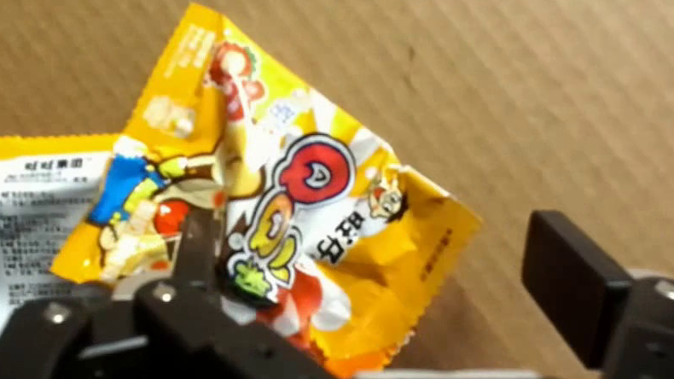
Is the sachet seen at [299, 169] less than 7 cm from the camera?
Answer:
No.
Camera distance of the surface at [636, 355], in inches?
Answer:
About 3.9 in.
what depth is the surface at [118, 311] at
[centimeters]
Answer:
About 11.6 cm.
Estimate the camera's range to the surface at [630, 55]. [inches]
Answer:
About 7.5 in.
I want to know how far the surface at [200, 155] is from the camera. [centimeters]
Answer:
About 17.5 cm.
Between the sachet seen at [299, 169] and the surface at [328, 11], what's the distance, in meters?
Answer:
About 0.055 m.
